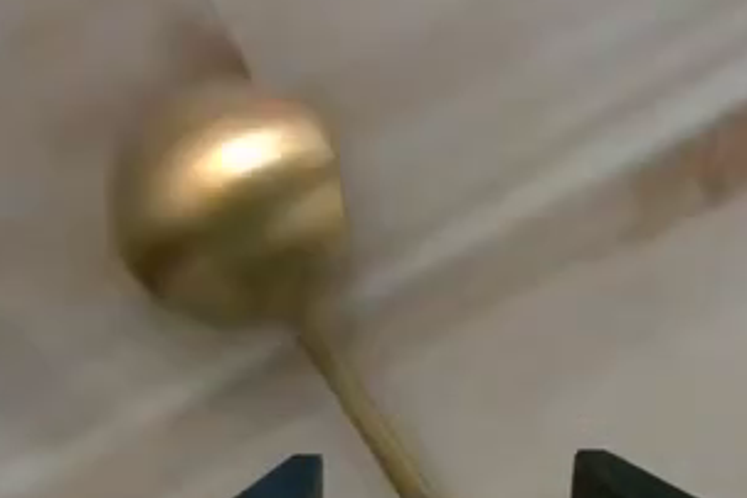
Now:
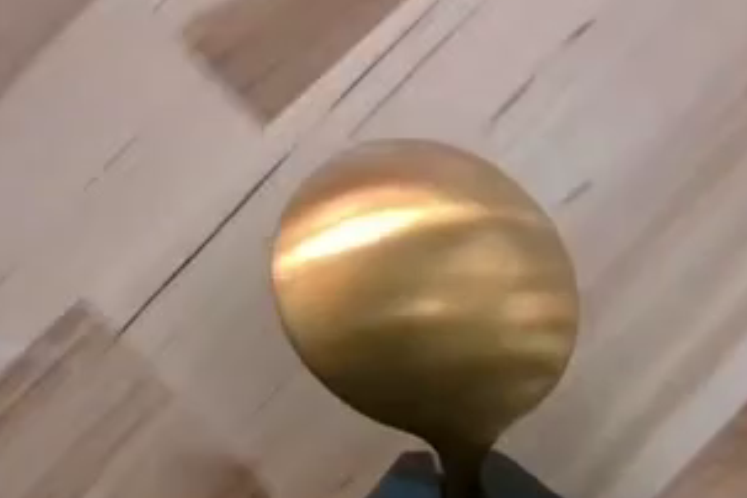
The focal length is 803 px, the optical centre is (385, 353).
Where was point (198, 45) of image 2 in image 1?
out of view
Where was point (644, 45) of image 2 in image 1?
out of view
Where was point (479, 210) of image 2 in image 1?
moved
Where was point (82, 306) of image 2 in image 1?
out of view
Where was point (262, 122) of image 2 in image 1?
out of view
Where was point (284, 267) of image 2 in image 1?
moved
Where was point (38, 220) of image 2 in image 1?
out of view
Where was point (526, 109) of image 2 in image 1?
out of view
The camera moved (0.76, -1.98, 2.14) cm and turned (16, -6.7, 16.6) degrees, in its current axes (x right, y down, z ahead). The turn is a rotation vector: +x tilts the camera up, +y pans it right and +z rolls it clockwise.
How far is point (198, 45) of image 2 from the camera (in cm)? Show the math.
Match in image 1: out of view, so can't triangulate
Depth by eye ≈ 13.1 cm
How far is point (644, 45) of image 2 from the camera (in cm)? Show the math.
Match in image 1: out of view, so can't triangulate
Depth by eye ≈ 14.1 cm
